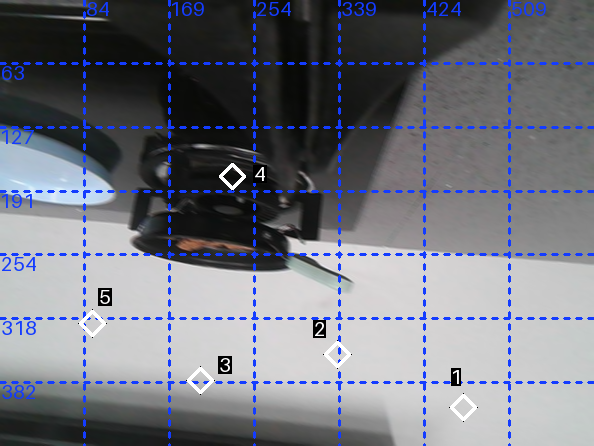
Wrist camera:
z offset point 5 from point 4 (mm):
295
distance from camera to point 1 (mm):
684
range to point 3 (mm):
704
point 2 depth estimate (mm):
710
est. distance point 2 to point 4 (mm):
382
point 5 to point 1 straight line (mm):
588
